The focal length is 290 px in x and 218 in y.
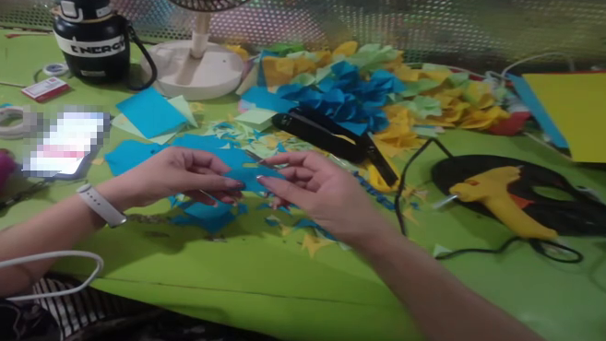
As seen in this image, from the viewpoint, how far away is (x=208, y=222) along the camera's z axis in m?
0.335

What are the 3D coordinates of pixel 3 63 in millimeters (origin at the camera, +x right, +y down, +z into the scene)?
(-528, -271, 366)

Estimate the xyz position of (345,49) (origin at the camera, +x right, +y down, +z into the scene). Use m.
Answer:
(0.070, -0.292, 0.604)

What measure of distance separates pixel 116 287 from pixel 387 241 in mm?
261

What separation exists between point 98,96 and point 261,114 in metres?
0.275

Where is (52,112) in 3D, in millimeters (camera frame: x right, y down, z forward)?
(-372, -124, 341)

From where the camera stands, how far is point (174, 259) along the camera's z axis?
289mm

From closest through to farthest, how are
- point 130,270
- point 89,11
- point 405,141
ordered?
point 130,270
point 89,11
point 405,141

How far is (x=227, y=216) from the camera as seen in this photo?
1.143 feet

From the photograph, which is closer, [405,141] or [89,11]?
[89,11]

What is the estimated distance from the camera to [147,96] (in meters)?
0.413

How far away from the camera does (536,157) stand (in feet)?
2.057

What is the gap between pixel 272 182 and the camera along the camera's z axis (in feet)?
0.970

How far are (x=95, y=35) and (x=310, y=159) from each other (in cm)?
38.8

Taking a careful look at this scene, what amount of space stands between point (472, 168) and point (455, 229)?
0.148 meters

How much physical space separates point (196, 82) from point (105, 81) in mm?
158

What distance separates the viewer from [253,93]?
0.518m

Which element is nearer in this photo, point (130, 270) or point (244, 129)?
point (130, 270)

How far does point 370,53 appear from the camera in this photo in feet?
1.973

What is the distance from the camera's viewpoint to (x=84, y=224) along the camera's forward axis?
21.5 cm

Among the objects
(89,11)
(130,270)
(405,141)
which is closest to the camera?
(130,270)

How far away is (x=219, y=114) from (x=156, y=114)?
106 mm

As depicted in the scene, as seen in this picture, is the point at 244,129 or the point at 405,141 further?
the point at 405,141
